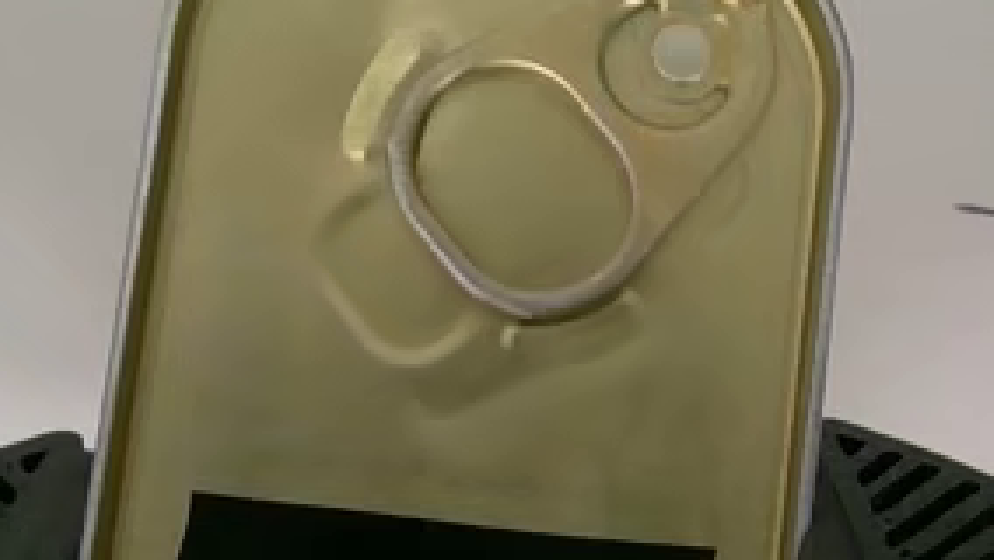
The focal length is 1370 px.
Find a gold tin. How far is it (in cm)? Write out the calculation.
Position in the image: (467, 400)
Opposite edges: (104, 454), (795, 540)
Size in the image = √((795 - 104)² + (540 - 454)²) = 696 px
Real size ≈ 5.8 cm
Depth = focal length × real size / size in the image = 1370 × 5.8 / 696 = 11.4 cm
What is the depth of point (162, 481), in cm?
11.3
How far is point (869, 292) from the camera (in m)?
0.247
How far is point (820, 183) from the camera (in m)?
0.117
